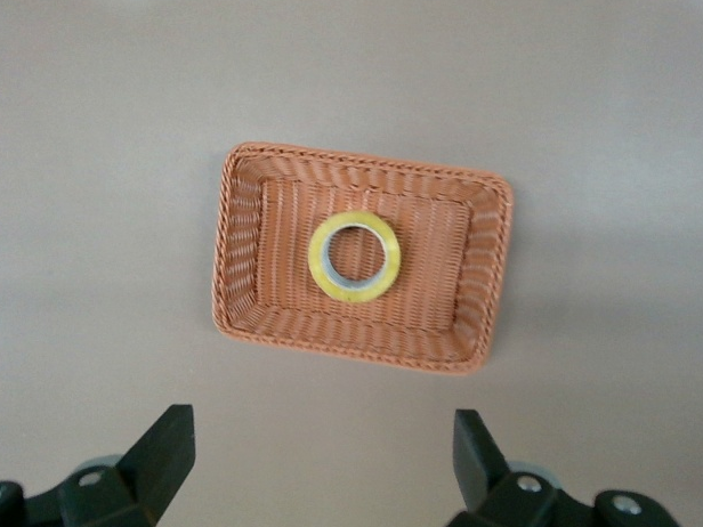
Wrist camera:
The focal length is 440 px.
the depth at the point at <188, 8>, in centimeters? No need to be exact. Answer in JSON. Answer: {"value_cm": 57}
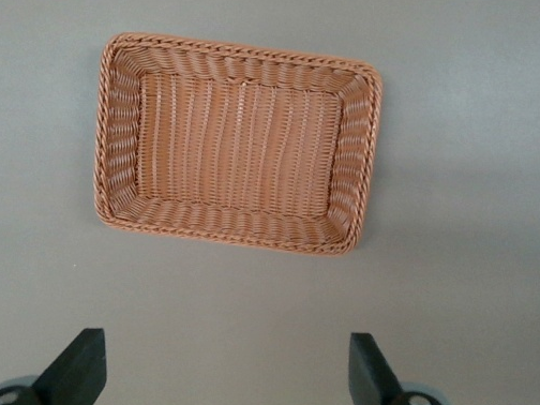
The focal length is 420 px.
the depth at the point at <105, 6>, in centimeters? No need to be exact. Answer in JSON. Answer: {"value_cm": 54}
